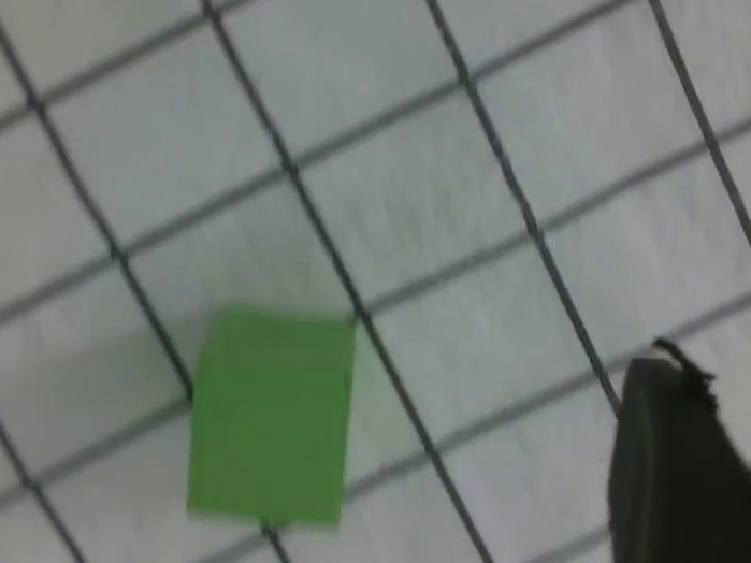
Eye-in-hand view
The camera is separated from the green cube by 203 millimeters.
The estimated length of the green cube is 46 millimeters.
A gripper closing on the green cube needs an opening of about 32 millimeters.
